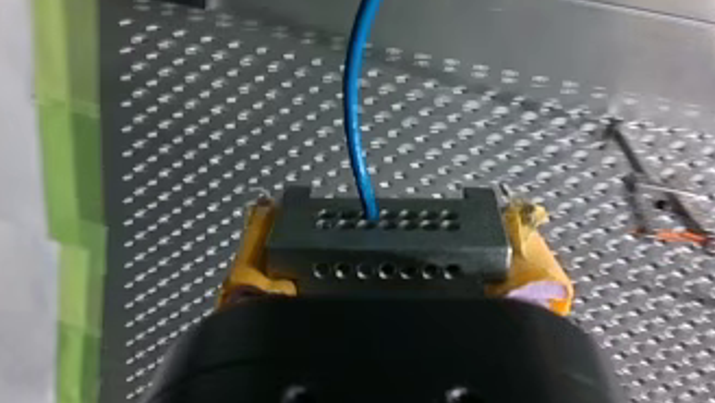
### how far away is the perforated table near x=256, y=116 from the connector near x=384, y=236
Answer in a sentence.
The distance from the connector near x=384, y=236 to the perforated table near x=256, y=116 is 37.8 centimeters.

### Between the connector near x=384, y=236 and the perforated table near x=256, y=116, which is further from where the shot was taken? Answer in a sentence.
Of the perforated table near x=256, y=116 and the connector near x=384, y=236, the more distant from the viewpoint is the perforated table.

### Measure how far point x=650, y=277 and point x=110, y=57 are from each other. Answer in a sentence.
A string stretched from point x=650, y=277 to point x=110, y=57 would measure 42.6 centimeters.

